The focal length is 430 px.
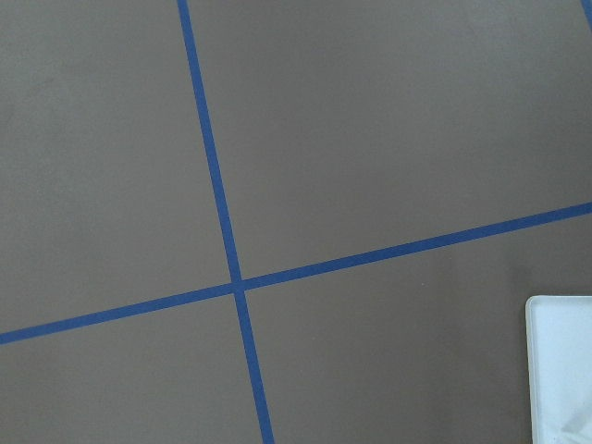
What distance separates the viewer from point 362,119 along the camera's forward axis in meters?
0.421

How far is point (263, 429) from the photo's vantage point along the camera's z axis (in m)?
0.386

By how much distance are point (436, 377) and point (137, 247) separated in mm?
302

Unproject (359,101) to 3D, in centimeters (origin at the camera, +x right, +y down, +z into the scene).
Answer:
(6.2, -12.1, 42.4)

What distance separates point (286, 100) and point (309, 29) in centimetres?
7.9

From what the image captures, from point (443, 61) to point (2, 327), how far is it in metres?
0.499

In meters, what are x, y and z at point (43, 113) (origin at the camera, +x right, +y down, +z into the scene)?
(-0.257, -0.113, 0.436)

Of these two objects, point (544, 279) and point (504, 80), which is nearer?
point (544, 279)

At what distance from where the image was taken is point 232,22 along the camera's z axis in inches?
17.36

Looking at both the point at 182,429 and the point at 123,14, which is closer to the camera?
the point at 182,429

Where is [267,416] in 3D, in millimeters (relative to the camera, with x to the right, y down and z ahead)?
(-26, 173, 387)

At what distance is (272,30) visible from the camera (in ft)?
1.436

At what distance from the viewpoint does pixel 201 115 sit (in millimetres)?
429

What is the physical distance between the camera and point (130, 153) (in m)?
0.426

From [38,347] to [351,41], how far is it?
42.4cm

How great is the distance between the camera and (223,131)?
425 mm

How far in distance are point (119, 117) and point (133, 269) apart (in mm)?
153

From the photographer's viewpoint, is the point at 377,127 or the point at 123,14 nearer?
the point at 377,127

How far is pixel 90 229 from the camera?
41.7cm

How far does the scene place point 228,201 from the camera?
415 mm

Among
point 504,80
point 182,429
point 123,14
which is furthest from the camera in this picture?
point 123,14

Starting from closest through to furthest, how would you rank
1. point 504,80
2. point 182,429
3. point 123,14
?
1. point 182,429
2. point 504,80
3. point 123,14

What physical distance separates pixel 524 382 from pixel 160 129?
0.414 metres
